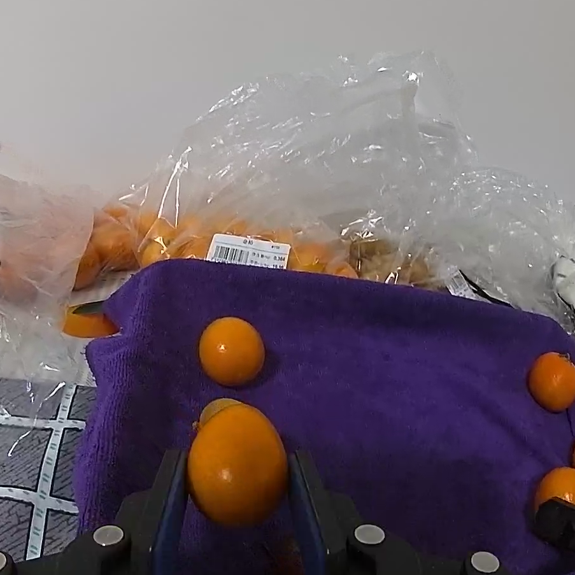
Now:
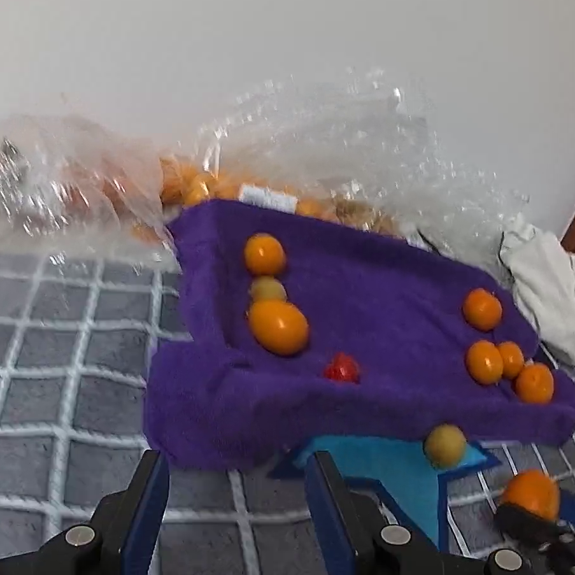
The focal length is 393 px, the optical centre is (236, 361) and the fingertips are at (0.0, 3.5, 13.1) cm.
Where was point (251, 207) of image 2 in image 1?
[222, 268]
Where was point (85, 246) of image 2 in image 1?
out of view
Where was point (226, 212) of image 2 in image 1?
[176, 282]
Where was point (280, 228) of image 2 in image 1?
[262, 299]
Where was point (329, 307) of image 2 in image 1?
[334, 417]
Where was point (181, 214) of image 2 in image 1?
[118, 291]
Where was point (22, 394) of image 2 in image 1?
out of view
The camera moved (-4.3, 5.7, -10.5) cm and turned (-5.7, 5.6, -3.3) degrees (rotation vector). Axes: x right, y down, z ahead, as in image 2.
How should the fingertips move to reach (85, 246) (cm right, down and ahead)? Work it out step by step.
Match in image 1: out of view, so can't triangulate
Depth ≈ 26.6 cm
Right of the camera ≈ -11.2 cm
Down from the camera ≈ -8.5 cm
From the fingertips = (right, down, depth) - fingertips = (-11.2, -8.5, 26.6) - (0.0, 3.5, 13.1) = (-11.2, -12.0, 13.5) cm
Between the fingers? no
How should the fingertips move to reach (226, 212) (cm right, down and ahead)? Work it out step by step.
Match in image 1: (176, 282)
Lens distortion: small
Corrected for the turn = (176, 282) rotated by (5.7, -5.6, 3.3) degrees = (140, 234)
Parallax in x = 140 - 226 = -86 px
Pixels from centre = 140 - 236 = -96 px
Depth = (focal length × move right - pixels from centre × move ahead) / parallax = (393 × (-4.3) - (-96) × (-10.5)) / (-86) = (-1689.9 - 1008) / (-86) = -2697.9 / (-86) = 31.4 cm
Right of the camera ≈ -0.9 cm
Down from the camera ≈ -12.5 cm
From the fingertips = (right, down, depth) - fingertips = (-0.9, -12.5, 31.4) - (0.0, 3.5, 13.1) = (-0.9, -16.0, 18.3) cm
Between the fingers? no
